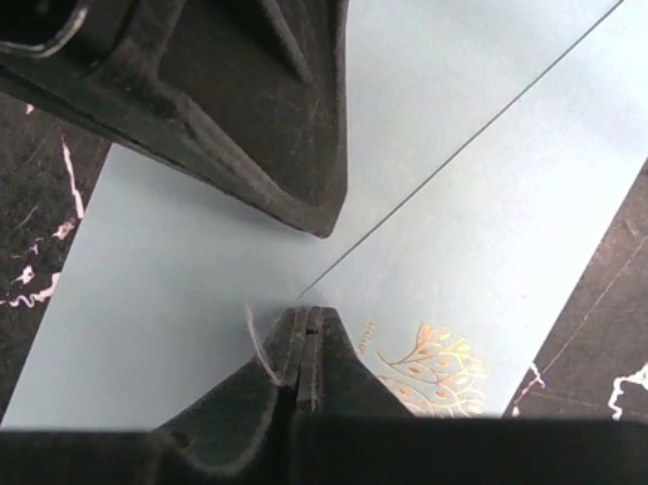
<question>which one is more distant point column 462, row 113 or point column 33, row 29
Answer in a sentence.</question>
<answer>That's point column 462, row 113.</answer>
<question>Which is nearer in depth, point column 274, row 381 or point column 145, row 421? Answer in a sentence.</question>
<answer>That's point column 274, row 381.</answer>
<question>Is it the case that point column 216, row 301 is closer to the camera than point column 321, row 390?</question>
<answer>No</answer>
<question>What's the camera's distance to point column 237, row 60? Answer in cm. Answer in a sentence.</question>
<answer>The camera is 9.5 cm from point column 237, row 60.</answer>
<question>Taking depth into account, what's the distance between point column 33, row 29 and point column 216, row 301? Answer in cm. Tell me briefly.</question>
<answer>Approximately 9.6 cm.</answer>
